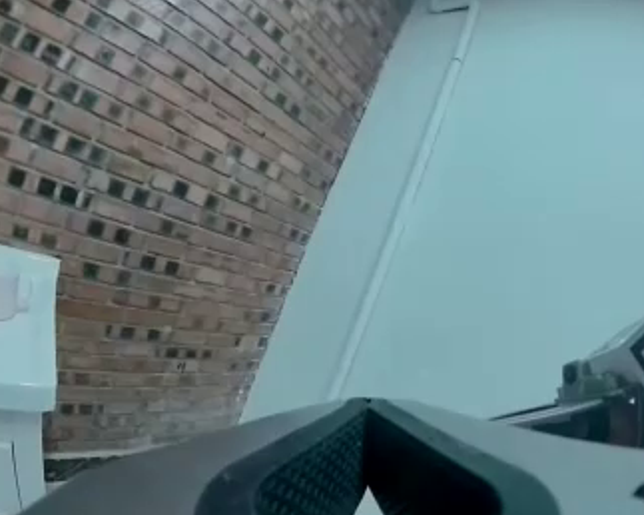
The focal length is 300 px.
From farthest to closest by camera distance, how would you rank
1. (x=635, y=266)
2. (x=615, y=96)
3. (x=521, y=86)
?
(x=521, y=86), (x=615, y=96), (x=635, y=266)

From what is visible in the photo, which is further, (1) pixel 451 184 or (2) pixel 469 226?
(1) pixel 451 184

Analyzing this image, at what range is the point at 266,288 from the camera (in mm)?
1221

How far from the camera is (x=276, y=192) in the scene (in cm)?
111.5

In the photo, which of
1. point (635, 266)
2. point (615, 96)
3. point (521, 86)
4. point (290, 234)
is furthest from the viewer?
point (290, 234)

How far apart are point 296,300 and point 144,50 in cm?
101.1

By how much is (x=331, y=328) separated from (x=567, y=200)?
887mm

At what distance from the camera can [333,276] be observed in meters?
1.162

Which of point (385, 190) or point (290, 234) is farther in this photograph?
point (290, 234)

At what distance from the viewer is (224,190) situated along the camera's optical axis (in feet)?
3.205

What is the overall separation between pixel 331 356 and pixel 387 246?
0.450 metres

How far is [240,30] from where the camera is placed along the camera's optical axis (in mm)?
816

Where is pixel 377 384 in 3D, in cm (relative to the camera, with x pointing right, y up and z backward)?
(17.7, -41.8, -93.6)

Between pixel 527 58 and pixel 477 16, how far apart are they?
37.6 cm

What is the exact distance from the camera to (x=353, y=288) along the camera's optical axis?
42.79 inches

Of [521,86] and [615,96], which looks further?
[521,86]

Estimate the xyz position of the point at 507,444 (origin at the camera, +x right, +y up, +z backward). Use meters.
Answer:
(0.047, -0.050, -0.063)

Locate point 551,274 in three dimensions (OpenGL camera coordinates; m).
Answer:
(0.611, -0.049, -0.672)

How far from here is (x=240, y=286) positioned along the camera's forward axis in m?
1.135

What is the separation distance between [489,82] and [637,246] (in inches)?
29.54

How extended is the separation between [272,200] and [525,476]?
3.684 ft

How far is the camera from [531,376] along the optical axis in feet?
2.132

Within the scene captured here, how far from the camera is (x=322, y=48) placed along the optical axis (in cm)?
102.5
